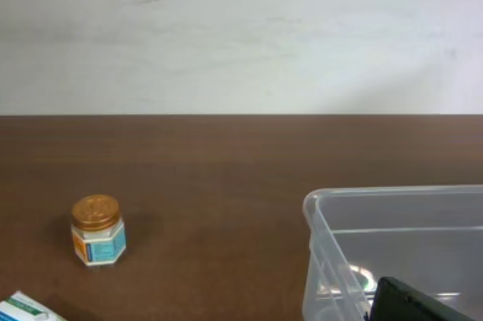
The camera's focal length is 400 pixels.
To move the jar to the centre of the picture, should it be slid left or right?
Right.
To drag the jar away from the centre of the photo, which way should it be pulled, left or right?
Left.
